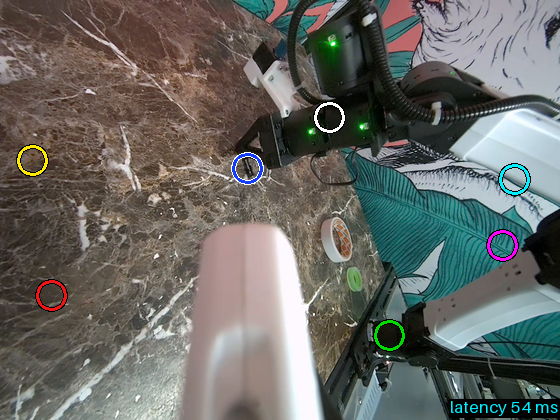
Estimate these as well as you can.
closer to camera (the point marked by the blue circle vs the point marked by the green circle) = The point marked by the blue circle.
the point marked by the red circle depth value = 17 cm.
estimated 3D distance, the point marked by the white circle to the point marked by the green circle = 44 cm.
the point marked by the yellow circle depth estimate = 18 cm.
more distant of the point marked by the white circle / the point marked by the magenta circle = The point marked by the magenta circle.
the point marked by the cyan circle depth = 25 cm.
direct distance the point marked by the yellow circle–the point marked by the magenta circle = 90 cm.
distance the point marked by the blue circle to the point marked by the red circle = 27 cm.
